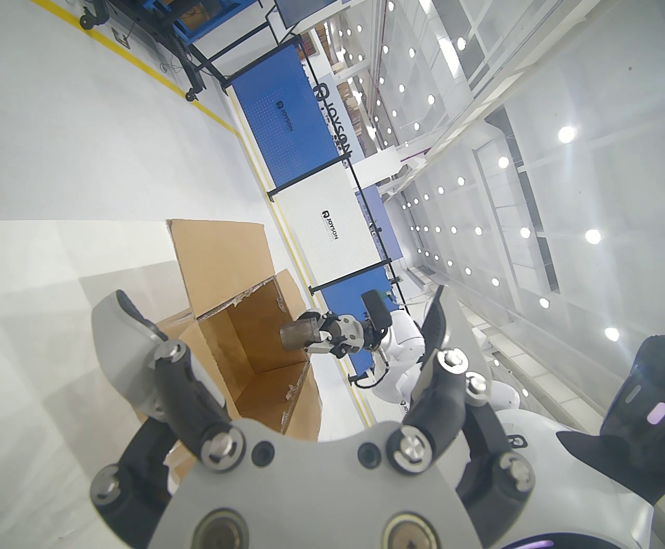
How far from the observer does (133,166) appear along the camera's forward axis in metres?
1.30

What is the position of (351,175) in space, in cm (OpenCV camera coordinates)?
(45.0, -136.4, 328.3)

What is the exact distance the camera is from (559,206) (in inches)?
159.80

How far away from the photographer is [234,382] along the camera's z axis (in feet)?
1.80

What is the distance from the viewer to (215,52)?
98.93 inches

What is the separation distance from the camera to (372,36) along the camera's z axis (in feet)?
18.30

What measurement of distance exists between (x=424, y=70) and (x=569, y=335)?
6.33 m

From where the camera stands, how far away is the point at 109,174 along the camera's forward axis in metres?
1.15

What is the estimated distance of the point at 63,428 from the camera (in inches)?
9.74

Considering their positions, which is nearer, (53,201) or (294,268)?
(53,201)

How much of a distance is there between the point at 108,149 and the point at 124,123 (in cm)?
28.7

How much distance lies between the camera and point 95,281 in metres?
0.35

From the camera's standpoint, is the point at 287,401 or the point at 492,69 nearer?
the point at 287,401

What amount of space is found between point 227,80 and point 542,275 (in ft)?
21.30

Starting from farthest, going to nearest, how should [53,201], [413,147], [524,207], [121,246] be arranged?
1. [413,147]
2. [524,207]
3. [53,201]
4. [121,246]

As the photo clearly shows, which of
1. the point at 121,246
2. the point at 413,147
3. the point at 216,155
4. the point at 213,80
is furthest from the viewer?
the point at 413,147

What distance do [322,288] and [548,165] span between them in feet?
14.51

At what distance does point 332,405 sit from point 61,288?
2.94 metres

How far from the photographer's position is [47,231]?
0.31 m

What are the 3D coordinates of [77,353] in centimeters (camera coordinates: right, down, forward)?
(-30.3, 9.4, 29.5)

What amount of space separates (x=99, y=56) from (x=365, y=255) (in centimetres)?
283.1

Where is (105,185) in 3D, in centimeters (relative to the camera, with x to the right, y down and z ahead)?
(-99.4, -43.7, 110.7)
